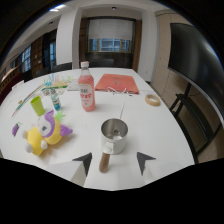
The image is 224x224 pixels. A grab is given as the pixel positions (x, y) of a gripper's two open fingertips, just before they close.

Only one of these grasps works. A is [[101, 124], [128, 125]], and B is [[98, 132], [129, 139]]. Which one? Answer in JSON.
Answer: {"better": "B", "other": "slips"}

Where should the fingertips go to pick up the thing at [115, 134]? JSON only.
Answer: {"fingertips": [[97, 138], [129, 141]]}

